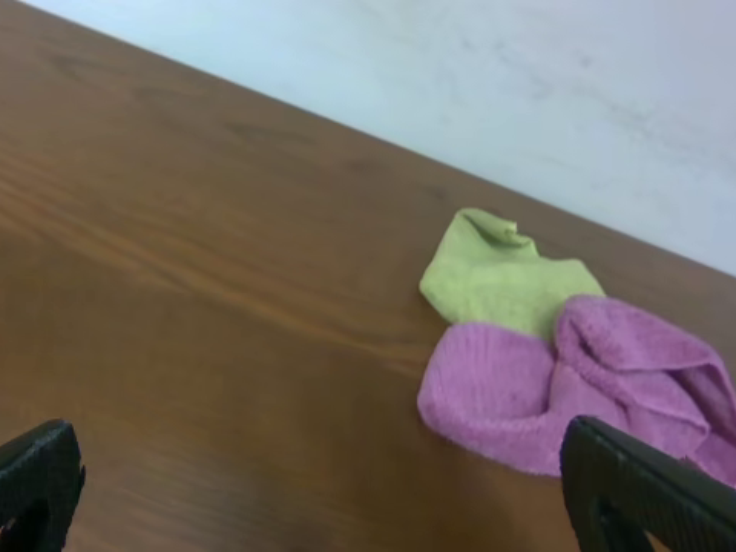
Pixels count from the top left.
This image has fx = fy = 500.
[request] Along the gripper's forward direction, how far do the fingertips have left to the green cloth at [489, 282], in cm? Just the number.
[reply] 29.3
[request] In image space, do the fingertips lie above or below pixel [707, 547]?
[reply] above
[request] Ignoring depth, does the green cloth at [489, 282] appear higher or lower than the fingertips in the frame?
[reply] higher
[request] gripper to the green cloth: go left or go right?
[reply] right
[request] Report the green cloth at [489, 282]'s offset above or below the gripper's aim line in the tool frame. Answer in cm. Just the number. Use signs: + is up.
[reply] -10.3
